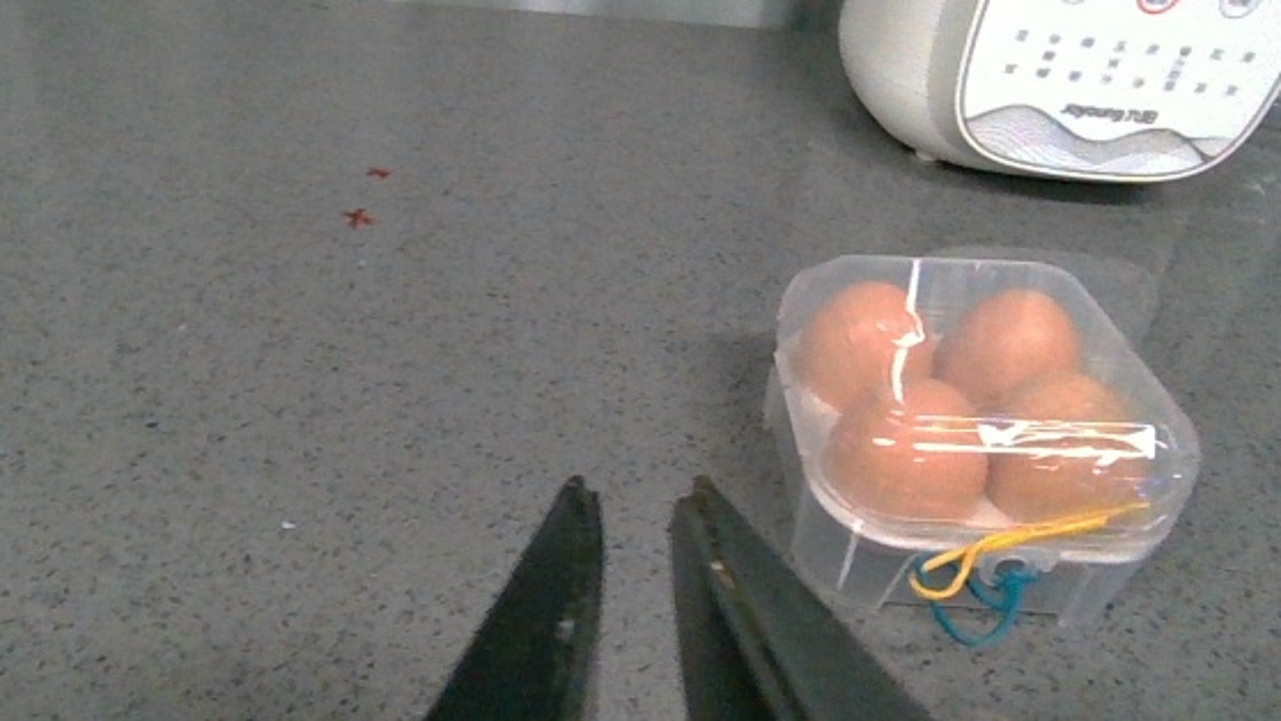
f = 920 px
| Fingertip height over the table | 13.9 cm |
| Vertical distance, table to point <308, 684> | 0.0 cm |
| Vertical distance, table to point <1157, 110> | 6.0 cm |
